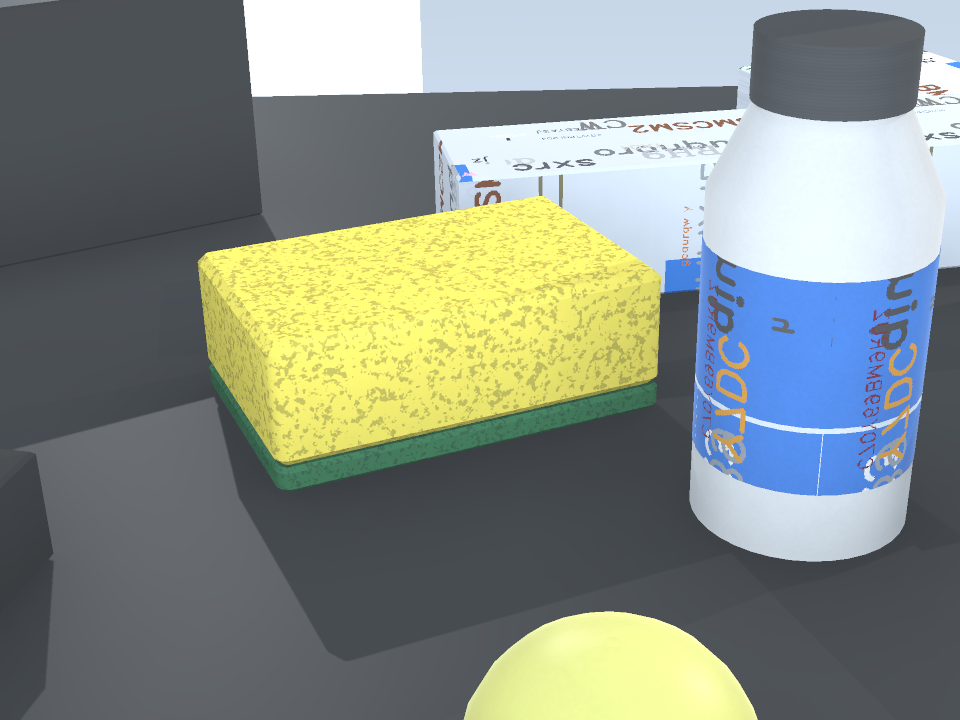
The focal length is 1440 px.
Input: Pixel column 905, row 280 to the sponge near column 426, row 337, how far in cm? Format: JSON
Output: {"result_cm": 10.1}
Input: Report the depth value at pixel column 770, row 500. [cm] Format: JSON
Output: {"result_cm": 27.8}
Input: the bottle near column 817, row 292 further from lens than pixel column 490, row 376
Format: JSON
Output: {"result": false}
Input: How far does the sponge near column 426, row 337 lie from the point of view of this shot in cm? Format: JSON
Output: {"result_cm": 30.6}
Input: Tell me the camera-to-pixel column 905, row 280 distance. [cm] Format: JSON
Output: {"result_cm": 25.8}
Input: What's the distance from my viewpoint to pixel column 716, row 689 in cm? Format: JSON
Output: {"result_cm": 18.8}
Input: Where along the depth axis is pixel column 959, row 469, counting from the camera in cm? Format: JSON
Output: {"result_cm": 31.2}
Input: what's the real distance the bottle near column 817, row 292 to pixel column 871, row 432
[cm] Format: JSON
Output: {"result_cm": 3.2}
